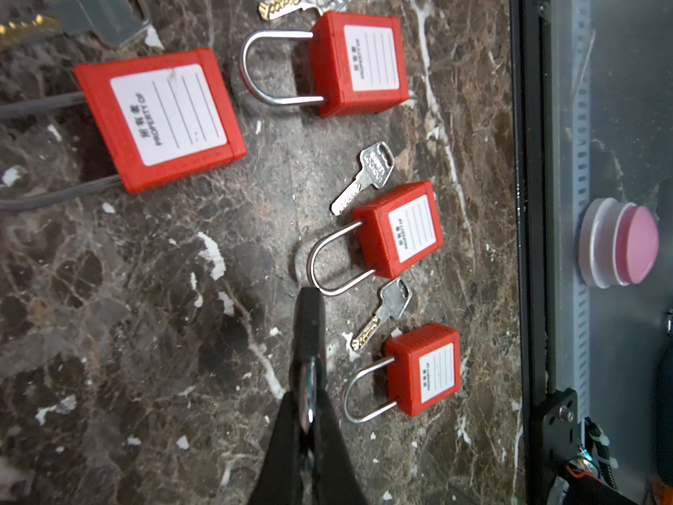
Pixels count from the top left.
The surface at (219, 208) closer than 6 cm to the lens? Answer in JSON.
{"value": false}
The surface at (277, 36) closer than 5 cm to the lens? Answer in JSON.
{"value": false}
The surface at (341, 75) closer than 6 cm to the lens? Answer in JSON.
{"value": false}
The surface at (556, 40) closer than 15 cm to the lens? Answer in JSON.
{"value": false}
The surface at (129, 256) closer than 5 cm to the lens? Answer in JSON.
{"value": false}
The surface at (24, 187) closer than 4 cm to the lens? Answer in JSON.
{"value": false}
